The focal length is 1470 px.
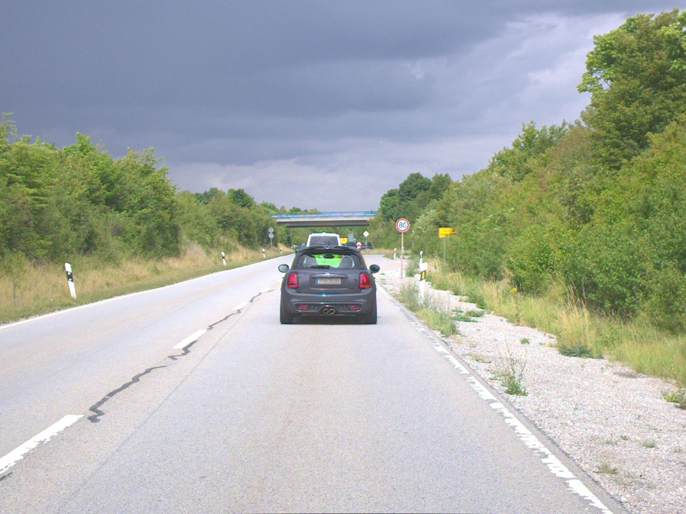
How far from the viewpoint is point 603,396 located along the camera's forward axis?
16.0m

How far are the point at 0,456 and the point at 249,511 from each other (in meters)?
2.80

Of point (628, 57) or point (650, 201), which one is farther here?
point (628, 57)

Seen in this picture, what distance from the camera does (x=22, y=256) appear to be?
45956 millimetres

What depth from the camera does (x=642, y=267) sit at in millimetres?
25877

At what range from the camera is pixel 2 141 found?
2103 inches

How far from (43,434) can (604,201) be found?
26.2 meters

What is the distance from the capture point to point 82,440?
1118 cm

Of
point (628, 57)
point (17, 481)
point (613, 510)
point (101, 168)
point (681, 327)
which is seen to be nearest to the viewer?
point (613, 510)

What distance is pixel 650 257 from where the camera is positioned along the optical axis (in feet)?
79.4

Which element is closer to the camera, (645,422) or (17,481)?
(17,481)

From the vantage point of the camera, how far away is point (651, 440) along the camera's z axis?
40.2ft

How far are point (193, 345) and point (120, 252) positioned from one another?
45772 mm

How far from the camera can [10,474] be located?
378 inches

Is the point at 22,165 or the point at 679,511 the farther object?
the point at 22,165

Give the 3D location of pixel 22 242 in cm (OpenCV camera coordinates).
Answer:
(-1093, -49, 5026)

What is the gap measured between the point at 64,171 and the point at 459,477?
178 ft

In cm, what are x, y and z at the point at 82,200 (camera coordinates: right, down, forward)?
(-1104, -238, 6243)

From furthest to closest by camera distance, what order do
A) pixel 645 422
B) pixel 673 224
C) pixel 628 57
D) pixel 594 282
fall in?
pixel 628 57 → pixel 594 282 → pixel 673 224 → pixel 645 422

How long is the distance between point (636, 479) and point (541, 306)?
24565mm

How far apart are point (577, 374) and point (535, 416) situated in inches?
241

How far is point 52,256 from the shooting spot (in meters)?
50.6

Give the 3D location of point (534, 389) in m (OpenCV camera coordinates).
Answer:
(2.03, 1.40, 15.51)
